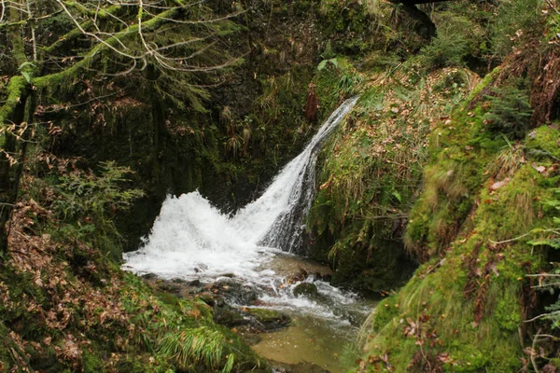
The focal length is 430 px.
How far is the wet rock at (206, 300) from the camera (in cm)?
720.1
